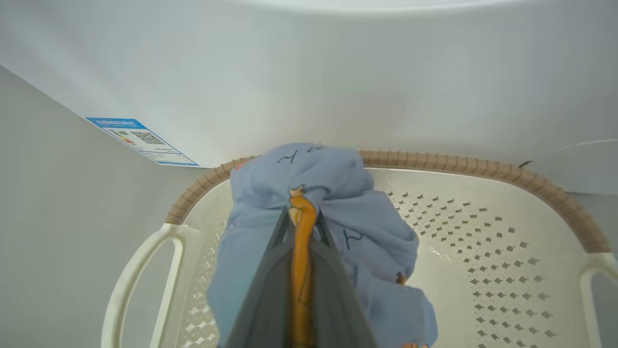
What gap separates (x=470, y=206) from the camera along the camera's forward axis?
7.15 inches

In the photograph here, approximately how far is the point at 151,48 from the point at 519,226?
0.869 ft

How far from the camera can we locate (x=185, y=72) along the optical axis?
0.146 meters

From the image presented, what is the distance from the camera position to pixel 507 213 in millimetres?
163

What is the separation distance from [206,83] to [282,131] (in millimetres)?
70

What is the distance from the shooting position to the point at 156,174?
349 mm

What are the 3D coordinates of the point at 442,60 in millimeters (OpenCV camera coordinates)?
(69, -55, 117)

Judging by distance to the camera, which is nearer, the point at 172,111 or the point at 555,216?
the point at 555,216

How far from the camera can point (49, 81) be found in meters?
0.166

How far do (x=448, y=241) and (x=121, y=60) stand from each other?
310mm

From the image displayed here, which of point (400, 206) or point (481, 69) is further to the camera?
point (400, 206)

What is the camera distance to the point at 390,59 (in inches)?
4.75

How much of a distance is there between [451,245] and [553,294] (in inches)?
3.61

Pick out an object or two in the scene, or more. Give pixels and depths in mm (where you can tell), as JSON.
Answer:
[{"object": "basket", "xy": [483, 166], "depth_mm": 150}, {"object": "blue clothes", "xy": [359, 227]}]

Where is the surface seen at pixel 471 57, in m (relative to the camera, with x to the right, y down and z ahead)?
(0.082, -0.055, 0.113)

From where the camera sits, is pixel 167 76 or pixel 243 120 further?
pixel 243 120

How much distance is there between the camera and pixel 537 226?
0.149 meters

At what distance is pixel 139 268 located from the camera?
14.4 cm
